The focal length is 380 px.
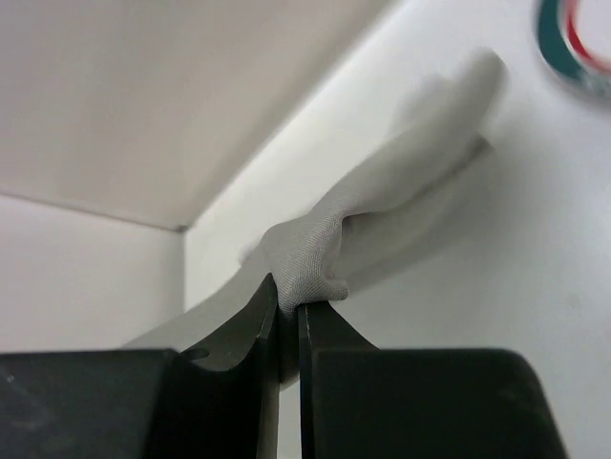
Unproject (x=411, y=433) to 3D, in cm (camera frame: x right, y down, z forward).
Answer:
(0.8, 1.6, 2.9)

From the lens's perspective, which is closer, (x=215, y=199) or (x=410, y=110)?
(x=410, y=110)

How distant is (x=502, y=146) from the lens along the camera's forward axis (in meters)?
0.344

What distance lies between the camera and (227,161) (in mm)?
756

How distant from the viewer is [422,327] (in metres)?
0.367

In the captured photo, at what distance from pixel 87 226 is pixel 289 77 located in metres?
0.593

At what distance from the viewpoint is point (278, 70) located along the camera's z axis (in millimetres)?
580

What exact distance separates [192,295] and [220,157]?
29.9 centimetres

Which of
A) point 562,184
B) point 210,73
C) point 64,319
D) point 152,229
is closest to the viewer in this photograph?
point 562,184

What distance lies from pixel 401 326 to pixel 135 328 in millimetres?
663

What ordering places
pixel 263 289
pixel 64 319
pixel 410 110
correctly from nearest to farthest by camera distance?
pixel 263 289 → pixel 410 110 → pixel 64 319

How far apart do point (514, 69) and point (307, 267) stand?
0.347m

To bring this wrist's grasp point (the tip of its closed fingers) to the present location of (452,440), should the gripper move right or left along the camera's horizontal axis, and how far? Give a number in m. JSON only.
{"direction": "right", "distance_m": 0.016}

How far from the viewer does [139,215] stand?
90.3cm

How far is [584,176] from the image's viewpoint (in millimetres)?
290

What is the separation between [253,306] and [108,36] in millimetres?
536

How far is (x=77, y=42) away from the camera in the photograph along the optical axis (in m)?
0.492

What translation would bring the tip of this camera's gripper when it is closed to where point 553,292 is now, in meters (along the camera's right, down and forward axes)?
(0.195, 0.027, 0.140)

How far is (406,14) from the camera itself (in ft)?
1.578

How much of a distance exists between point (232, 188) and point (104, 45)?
0.331m

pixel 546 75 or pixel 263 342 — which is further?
pixel 546 75

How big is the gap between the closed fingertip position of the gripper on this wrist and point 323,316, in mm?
53

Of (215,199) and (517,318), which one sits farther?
(215,199)

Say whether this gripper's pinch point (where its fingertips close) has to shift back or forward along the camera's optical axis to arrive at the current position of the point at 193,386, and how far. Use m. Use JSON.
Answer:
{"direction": "back", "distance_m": 0.112}

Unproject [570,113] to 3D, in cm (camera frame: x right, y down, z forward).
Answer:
(21.7, -9.8, 30.8)

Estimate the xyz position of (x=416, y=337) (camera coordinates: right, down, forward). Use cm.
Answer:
(10.7, 10.3, 36.9)

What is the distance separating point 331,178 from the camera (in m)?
0.527
